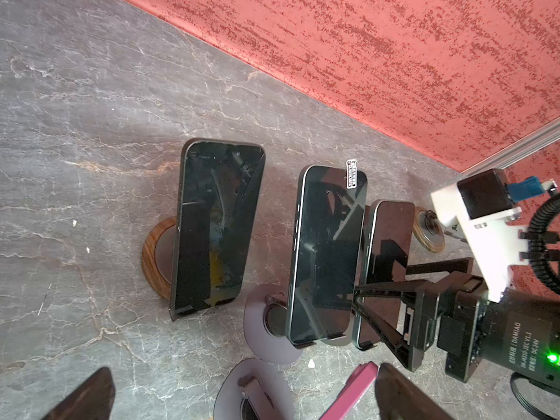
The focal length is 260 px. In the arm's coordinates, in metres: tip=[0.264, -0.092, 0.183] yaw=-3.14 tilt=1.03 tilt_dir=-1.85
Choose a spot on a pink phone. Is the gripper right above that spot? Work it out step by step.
Pink phone: at (340, 415)
Where the gripper would land: (157, 385)
Error right in the image ≈ 0.072 m
Error up in the image ≈ -0.014 m
Image right, in the arm's axes = (cos(yaw), sin(yaw)) = (cos(-3.14), sin(-3.14)) = (-1.000, -0.002)
Image up, in the arm's axes = (-sin(yaw), cos(yaw)) = (0.002, -1.000)
Move = error right × image right + error up × image up = 0.072 × (-1.000, -0.002) + (-0.014) × (0.002, -1.000) = (-0.072, 0.014) m
Goal = tip + move = (0.264, -0.092) + (-0.072, 0.014) = (0.192, -0.078) m
Length of the move = √((-0.072)² + 0.014²) = 0.073 m
Lined up (within 0.02 m)? 0.073 ≥ 0.02, so no
